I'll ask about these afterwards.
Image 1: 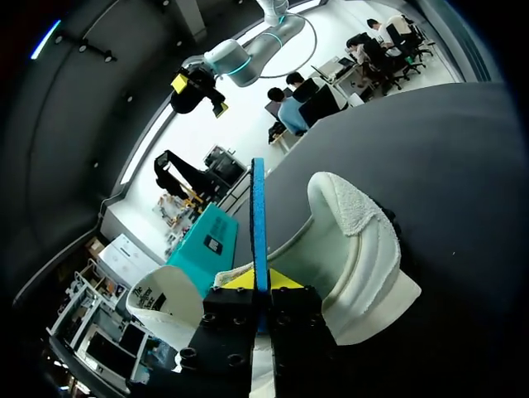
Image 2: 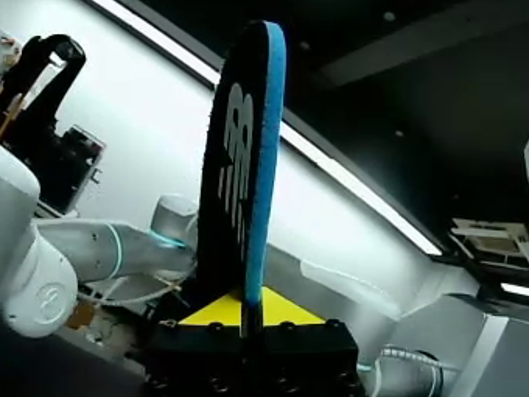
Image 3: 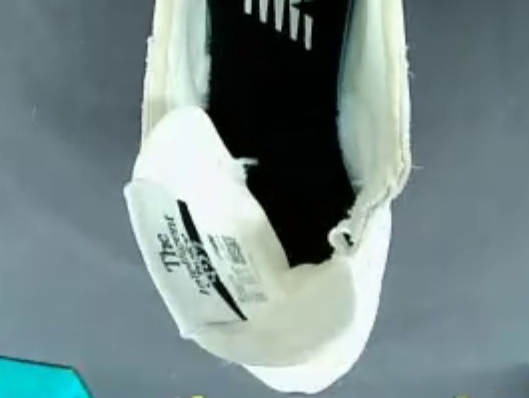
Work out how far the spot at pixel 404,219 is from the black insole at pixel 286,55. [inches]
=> Around 4.6 in
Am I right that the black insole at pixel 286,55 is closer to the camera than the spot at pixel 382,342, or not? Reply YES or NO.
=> YES
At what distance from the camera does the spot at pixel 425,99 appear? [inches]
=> Around 8.0 in
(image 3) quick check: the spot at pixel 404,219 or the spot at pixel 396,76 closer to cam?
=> The spot at pixel 396,76
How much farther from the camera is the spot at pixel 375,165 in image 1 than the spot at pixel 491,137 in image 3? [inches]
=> 1.4 in
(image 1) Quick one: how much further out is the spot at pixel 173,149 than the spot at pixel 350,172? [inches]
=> Around 100.6 in
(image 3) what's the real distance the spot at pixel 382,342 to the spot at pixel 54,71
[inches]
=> Around 10.9 in
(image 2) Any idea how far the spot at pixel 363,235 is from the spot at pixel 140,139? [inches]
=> Around 110.1 in
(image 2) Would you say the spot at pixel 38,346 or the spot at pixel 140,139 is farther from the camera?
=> The spot at pixel 140,139
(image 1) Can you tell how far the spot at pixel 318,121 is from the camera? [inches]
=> Around 33.8 in
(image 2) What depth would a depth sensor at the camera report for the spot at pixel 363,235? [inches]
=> Around 155.6 in
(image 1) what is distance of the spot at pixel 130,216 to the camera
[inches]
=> Around 112.1 in
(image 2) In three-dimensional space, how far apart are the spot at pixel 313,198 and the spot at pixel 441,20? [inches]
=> Around 94.3 in
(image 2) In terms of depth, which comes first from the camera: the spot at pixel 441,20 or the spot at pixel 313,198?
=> The spot at pixel 441,20
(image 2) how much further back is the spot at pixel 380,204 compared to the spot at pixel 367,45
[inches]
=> Around 60.0 in
